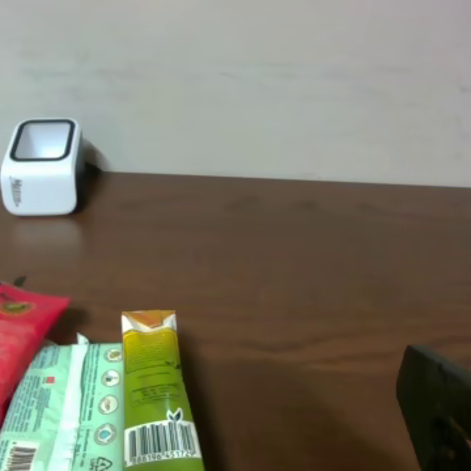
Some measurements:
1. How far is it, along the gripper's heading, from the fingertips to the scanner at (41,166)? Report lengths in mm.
Around 402 mm forward.
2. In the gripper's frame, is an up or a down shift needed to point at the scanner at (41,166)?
It's down in the gripper's frame.
